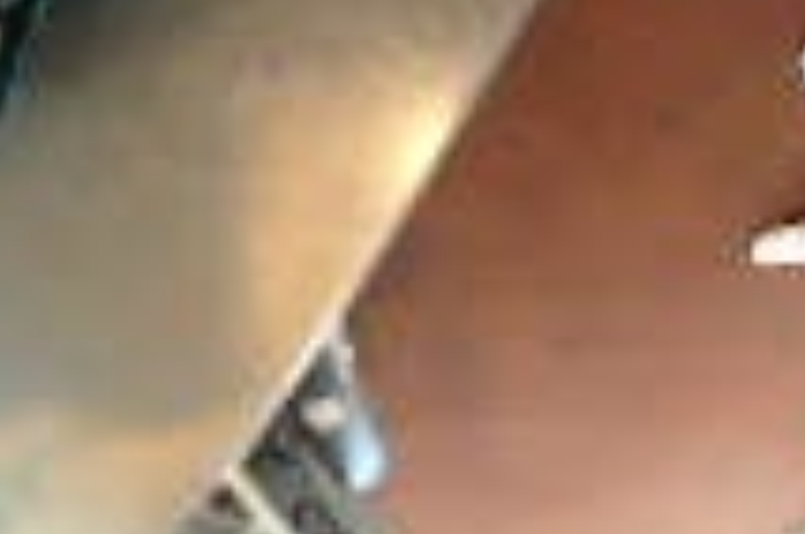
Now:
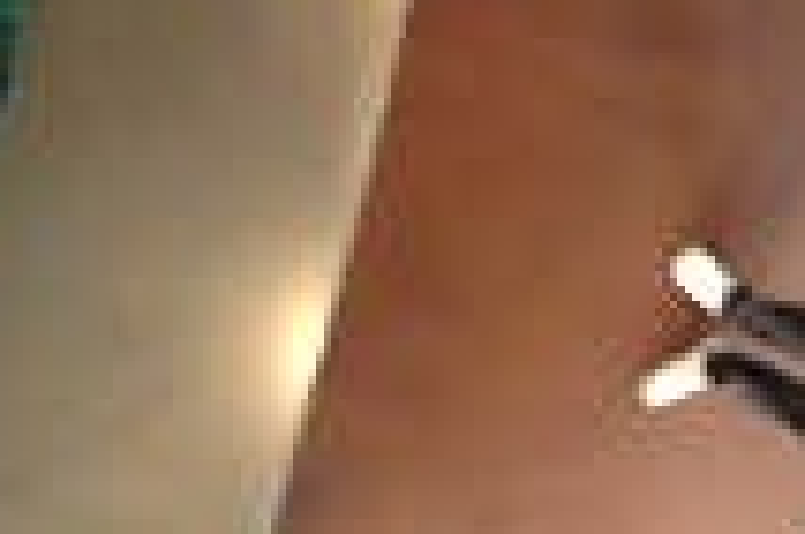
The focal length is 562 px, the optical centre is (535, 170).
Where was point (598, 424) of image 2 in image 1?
[700, 273]
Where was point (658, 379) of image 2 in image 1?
[770, 242]
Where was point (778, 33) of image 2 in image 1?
out of view
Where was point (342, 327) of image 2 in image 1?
[471, 114]
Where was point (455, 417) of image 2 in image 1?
[565, 229]
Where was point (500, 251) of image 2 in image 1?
[645, 68]
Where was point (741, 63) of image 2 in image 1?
out of view
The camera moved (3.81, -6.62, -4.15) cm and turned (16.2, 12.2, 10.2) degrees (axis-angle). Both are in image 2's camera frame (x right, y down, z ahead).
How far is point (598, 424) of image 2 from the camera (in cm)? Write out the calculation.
In image 1: (700, 273)
Lens distortion: too large to triangulate
Depth by eye ≈ 131.8 cm
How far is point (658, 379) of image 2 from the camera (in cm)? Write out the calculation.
In image 1: (770, 242)
Lens distortion: too large to triangulate
Depth by eye ≈ 137.8 cm
